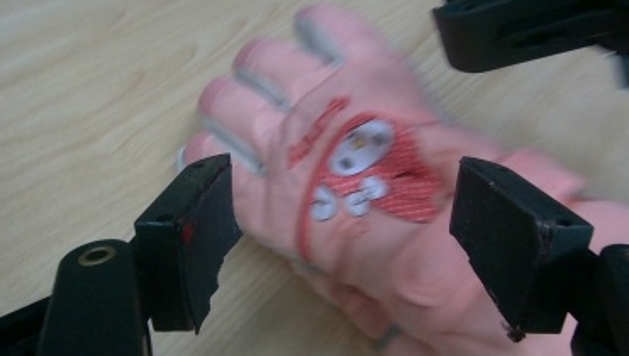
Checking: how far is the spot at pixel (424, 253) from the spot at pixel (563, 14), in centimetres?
Approximately 7.9 centimetres.
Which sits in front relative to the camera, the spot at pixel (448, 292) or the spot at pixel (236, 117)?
The spot at pixel (448, 292).
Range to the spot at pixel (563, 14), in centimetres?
Approximately 10.1 centimetres.
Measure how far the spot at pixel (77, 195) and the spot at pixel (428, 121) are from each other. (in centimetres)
Approximately 18.7 centimetres.
